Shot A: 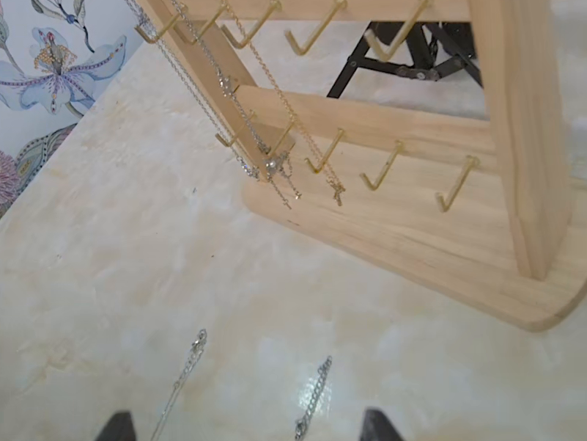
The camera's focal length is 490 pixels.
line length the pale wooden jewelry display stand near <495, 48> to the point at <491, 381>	169 mm.
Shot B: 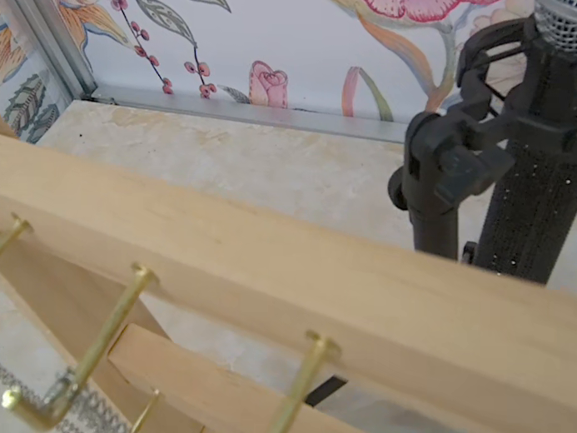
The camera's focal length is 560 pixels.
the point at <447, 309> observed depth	80 mm.
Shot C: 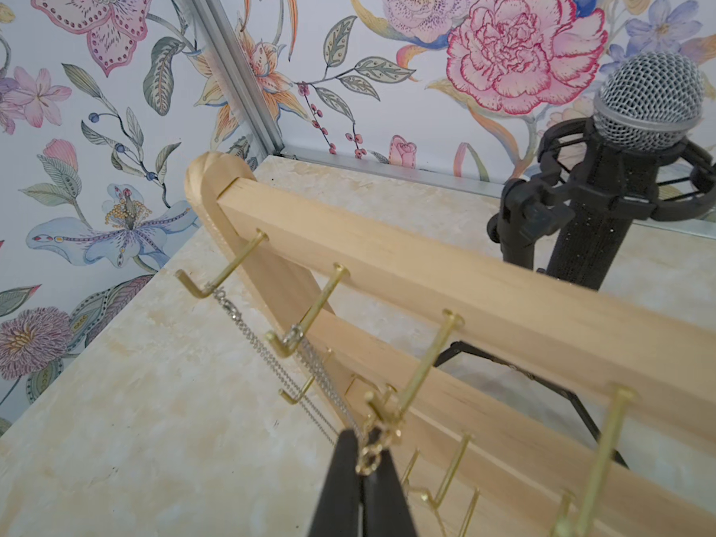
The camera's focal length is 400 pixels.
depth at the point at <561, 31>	354 mm.
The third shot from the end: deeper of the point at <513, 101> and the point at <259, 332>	The point at <259, 332>.
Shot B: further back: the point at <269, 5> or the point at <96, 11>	The point at <96, 11>.
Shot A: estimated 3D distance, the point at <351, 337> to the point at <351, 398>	34 mm.
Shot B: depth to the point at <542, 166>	251 mm.
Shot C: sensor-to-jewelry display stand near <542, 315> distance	92 mm.
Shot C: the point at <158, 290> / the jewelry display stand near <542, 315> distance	571 mm.
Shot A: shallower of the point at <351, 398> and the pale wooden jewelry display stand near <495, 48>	The pale wooden jewelry display stand near <495, 48>.
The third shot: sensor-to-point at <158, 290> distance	563 mm.
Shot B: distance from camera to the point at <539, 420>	72 mm.
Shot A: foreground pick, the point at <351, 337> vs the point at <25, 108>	The point at <351, 337>.
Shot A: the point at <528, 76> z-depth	187 mm.
